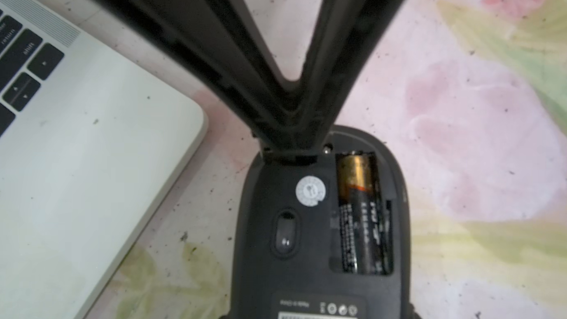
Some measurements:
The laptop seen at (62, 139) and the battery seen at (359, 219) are 14.8 centimeters apart.
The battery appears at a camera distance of 9.2 centimeters.
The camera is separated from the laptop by 13.5 centimeters.
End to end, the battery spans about 3.9 centimeters.
